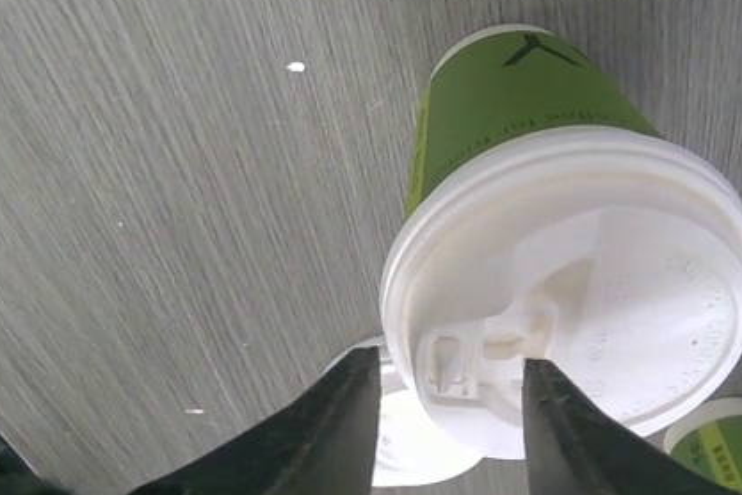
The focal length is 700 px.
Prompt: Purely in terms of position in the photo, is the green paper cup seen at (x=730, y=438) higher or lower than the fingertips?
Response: Lower.

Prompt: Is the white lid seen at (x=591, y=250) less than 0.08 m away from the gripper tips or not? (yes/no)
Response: Yes.

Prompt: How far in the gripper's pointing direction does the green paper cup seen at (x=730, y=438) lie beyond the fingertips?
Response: 0.083 m.

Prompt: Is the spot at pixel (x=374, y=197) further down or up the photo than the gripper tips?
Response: Up.

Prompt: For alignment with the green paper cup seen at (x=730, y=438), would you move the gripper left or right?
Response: Right.

